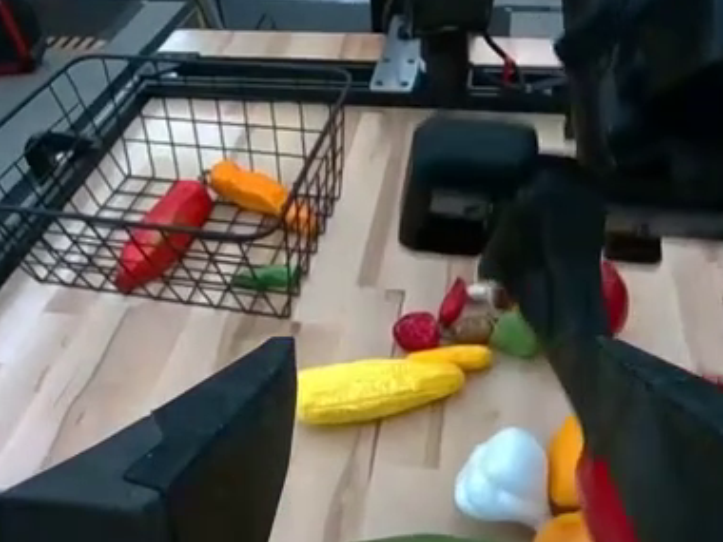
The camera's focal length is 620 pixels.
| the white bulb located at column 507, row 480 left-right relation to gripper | right |
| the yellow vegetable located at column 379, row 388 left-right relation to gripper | left |
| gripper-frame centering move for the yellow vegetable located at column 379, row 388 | left by 1.7 centimetres, then down by 17.3 centimetres |
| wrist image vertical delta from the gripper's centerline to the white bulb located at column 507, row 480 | down by 18.4 centimetres |
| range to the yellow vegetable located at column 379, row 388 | 41.8 centimetres |
